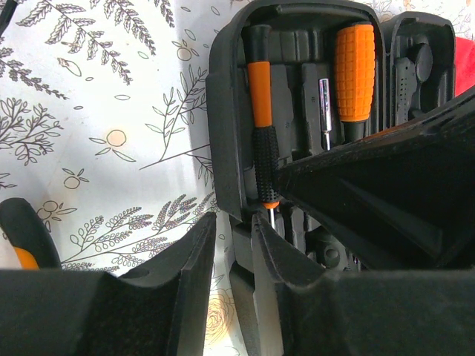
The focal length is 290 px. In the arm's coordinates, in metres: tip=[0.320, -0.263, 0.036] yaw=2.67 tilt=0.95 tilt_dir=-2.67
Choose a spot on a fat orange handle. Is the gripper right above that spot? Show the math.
Fat orange handle: pixel (355, 40)
Going straight down, the gripper lands at: (231, 217)
Gap right in the picture ≈ 0.097 m
Gap up in the picture ≈ 0.103 m
Picture right, in the arm's axes = (cos(yaw), sin(yaw)) = (cos(2.67), sin(2.67)) = (-0.891, 0.454)
Picture up, in the arm's axes = (-sin(yaw), cos(yaw)) = (-0.454, -0.891)
Move = gap right * picture right + gap up * picture up = 0.097 * (-0.891, 0.454) + 0.103 * (-0.454, -0.891) = (-0.133, -0.048) m
Goal = tip + move = (0.320, -0.263) + (-0.133, -0.048) = (0.187, -0.311) m
Length of the move = sqrt((-0.133)^2 + (-0.048)^2) = 0.141 m
Lined up (within 0.02 m)? 0.141 >= 0.02, so no
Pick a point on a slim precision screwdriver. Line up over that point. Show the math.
Slim precision screwdriver: pixel (254, 35)
Going straight down, the gripper lands at: (231, 217)
Gap right in the picture ≈ 0.010 m
Gap up in the picture ≈ 0.090 m
Picture right, in the arm's axes = (cos(yaw), sin(yaw)) = (cos(2.67), sin(2.67)) = (-0.891, 0.454)
Picture up, in the arm's axes = (-sin(yaw), cos(yaw)) = (-0.454, -0.891)
Move = gap right * picture right + gap up * picture up = 0.010 * (-0.891, 0.454) + 0.090 * (-0.454, -0.891) = (-0.050, -0.076) m
Goal = tip + move = (0.320, -0.263) + (-0.050, -0.076) = (0.270, -0.339) m
Length of the move = sqrt((-0.050)^2 + (-0.076)^2) = 0.091 m
Lined up before the move (within 0.02 m)? 0.091 >= 0.02, so no
